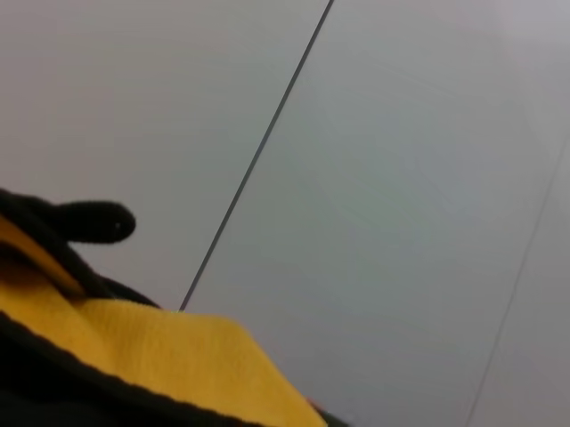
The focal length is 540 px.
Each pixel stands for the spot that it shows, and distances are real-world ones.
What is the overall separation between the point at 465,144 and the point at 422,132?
65mm

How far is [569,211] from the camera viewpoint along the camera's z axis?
685 mm

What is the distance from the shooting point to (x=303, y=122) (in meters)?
0.48

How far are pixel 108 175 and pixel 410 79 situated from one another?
12.02 inches

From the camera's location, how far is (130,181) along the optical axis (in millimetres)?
398

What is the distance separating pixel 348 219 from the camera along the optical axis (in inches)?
20.26

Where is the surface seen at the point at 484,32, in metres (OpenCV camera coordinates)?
(0.216, -0.194, 0.576)

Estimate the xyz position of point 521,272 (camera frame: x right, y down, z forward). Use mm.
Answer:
(290, 68, 655)

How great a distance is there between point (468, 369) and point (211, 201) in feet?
1.26

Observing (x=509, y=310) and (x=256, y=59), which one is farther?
(x=509, y=310)

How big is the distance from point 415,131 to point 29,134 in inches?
13.88

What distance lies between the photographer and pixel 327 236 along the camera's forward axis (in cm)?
50.3

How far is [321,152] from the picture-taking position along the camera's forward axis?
0.49 m

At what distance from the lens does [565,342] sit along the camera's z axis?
0.72 meters

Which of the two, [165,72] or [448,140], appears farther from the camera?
[448,140]

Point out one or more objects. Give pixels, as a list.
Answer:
- towel (169, 347)

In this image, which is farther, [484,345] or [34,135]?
[484,345]

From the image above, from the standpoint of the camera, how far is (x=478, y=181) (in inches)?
23.66
